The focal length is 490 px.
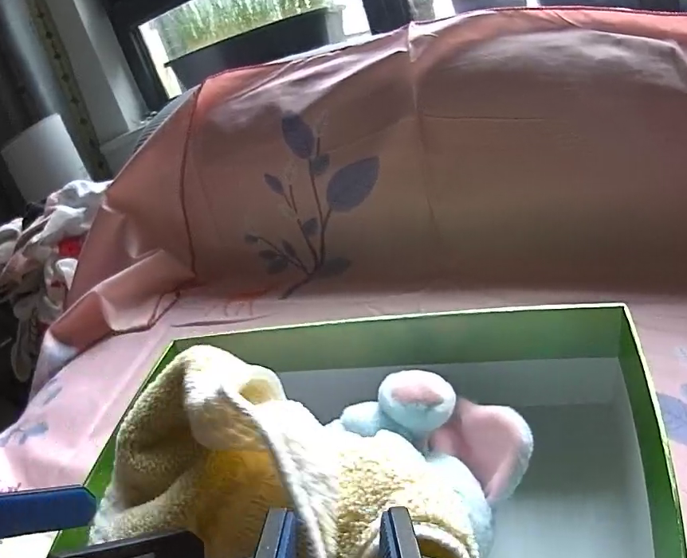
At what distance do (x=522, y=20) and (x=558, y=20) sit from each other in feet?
0.112

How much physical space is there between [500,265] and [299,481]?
1.086 feet

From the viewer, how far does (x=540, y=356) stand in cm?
24.3

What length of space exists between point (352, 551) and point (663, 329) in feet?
0.919

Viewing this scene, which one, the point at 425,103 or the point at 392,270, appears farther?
the point at 392,270

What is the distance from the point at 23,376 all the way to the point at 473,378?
0.662m

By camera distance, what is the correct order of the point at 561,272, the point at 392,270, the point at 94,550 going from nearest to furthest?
the point at 94,550, the point at 561,272, the point at 392,270

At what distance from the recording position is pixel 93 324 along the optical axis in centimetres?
47.8

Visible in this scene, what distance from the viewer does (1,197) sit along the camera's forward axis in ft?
4.027

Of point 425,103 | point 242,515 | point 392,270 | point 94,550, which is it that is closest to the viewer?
point 94,550

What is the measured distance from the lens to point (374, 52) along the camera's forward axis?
0.448 metres

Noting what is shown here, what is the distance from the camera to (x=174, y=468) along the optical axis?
166 mm

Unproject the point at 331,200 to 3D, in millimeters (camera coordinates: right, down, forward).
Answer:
(-11, -76, 465)

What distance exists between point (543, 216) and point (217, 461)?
332 millimetres

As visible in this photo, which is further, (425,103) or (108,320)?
(108,320)

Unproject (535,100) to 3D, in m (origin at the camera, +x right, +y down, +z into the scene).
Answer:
(0.156, -0.156, 0.371)

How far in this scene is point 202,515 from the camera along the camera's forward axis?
0.475ft

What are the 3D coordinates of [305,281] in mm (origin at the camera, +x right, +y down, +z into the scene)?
(-36, 2, 475)

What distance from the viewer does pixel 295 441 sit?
130mm

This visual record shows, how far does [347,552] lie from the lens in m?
0.122

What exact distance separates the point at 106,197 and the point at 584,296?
507 mm

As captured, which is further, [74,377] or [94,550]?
[74,377]

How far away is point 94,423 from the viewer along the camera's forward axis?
0.360m
